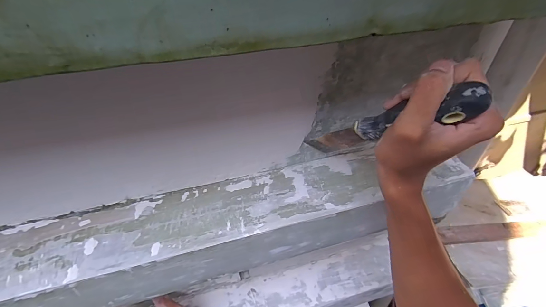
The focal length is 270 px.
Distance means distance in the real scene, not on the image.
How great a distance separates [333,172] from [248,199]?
116mm

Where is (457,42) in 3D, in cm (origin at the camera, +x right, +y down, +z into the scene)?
(21.0, -12.5, 30.7)

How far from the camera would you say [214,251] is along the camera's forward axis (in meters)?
0.292

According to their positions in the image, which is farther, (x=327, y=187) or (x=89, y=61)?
(x=327, y=187)

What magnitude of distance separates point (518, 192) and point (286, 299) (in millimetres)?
1396

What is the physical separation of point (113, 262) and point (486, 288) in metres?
0.937

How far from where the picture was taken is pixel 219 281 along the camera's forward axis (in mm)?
507

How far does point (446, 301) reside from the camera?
0.282m

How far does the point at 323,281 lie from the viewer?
52.8 centimetres

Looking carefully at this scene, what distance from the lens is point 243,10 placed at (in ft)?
0.449

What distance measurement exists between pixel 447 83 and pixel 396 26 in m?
0.056

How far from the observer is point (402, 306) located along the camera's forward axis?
1.054 feet

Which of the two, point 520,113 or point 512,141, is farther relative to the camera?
point 512,141

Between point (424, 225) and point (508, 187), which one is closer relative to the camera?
point (424, 225)

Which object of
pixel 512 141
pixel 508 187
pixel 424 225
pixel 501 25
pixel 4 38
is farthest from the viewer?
pixel 508 187

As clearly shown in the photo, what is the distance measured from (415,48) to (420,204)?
0.170 m

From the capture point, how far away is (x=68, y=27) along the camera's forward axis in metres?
0.124

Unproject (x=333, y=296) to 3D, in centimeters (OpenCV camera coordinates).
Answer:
(11.4, 27.0, 50.9)

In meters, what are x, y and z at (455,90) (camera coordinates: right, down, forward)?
(0.121, -0.042, 0.180)

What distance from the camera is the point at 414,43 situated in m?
0.292

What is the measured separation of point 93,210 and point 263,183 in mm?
200

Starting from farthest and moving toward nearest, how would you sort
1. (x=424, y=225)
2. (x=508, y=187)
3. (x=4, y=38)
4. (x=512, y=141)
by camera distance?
(x=508, y=187)
(x=512, y=141)
(x=424, y=225)
(x=4, y=38)

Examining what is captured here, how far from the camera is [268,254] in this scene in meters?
0.328
